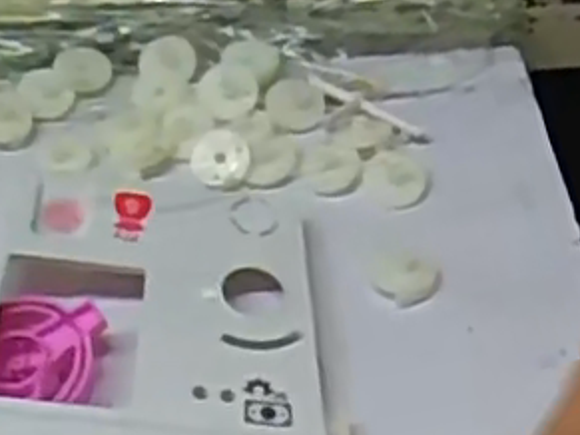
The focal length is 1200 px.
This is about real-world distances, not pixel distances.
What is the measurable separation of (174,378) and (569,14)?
0.839ft

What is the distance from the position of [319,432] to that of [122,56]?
0.201m

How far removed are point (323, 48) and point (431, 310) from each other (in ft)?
0.442

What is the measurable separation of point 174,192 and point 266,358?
8.3 cm

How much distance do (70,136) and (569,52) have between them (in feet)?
0.733

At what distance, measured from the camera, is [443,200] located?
0.446 meters

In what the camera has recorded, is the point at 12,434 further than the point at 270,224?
No

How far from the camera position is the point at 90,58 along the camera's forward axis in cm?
49.1

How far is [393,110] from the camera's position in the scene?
476mm

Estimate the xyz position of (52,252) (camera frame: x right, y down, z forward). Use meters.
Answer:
(-0.080, 0.012, 0.399)

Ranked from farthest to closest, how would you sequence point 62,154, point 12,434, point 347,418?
1. point 62,154
2. point 347,418
3. point 12,434

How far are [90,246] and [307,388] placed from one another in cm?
8.9

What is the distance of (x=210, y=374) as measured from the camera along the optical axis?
14.68 inches

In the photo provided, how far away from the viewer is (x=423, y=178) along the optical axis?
45.0cm

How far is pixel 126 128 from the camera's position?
46.9cm

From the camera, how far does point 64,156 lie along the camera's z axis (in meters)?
0.456

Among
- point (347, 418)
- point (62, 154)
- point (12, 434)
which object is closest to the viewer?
point (12, 434)

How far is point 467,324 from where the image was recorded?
1.351 ft

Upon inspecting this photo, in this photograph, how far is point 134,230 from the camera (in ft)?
1.343

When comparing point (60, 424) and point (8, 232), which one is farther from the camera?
point (8, 232)

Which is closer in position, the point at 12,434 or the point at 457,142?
the point at 12,434

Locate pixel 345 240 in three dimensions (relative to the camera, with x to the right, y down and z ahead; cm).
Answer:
(2.0, 0.8, 43.4)

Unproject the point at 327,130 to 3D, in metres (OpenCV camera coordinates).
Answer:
(0.014, -0.033, 0.462)
